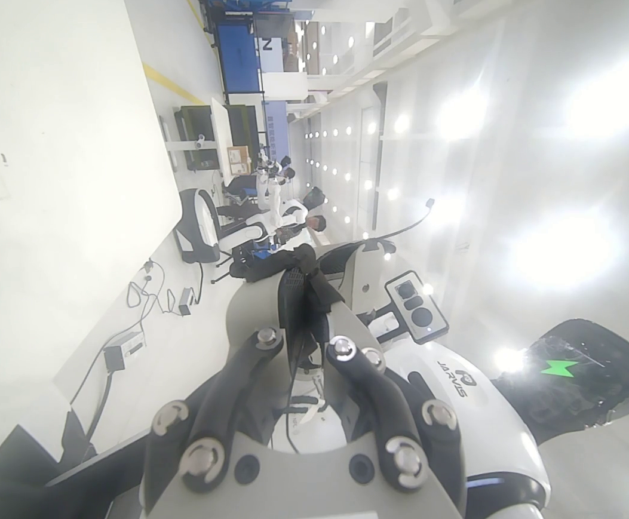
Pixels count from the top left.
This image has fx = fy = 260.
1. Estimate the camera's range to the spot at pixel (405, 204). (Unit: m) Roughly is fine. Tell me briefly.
5.2 meters.
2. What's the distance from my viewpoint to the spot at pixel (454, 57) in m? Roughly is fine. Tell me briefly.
Estimated at 3.7 meters.
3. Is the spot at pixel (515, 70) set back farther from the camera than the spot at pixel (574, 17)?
Yep
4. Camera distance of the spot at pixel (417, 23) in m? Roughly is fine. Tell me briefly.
Looks like 3.4 meters.
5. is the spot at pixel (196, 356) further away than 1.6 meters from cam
Yep
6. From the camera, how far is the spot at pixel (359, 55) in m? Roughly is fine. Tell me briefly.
It's roughly 5.5 meters from the lens.
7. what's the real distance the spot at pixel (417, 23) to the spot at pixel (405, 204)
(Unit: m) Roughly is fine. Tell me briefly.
The distance is about 2.6 meters.
